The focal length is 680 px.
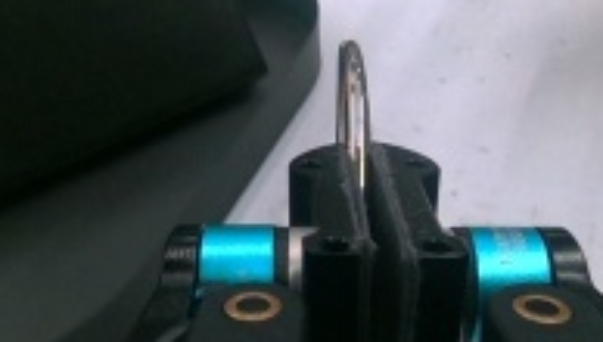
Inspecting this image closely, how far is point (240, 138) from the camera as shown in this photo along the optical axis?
11.07 inches

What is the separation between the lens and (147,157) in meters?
0.320

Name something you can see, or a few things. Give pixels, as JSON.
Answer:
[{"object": "ring", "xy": [352, 91]}]

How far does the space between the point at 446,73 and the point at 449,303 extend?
0.956 ft

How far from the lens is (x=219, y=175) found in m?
0.271

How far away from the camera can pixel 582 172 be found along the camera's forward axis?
29.5 centimetres

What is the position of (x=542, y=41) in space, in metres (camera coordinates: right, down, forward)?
(0.132, -0.070, 0.372)

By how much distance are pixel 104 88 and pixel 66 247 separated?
7.7 centimetres

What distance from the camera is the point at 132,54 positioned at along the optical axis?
31.7 cm

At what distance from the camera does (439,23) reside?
39.3 centimetres

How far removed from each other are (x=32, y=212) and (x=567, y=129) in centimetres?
24.7

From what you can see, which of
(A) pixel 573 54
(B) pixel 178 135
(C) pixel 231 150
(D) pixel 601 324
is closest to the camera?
(D) pixel 601 324

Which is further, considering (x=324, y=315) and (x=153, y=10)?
(x=153, y=10)

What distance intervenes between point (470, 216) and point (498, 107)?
0.252ft

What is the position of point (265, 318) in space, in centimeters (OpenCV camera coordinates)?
(-0.4, 1.6, 7.1)

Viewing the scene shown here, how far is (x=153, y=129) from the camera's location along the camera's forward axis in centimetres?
33.0

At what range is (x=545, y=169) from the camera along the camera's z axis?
0.298 metres
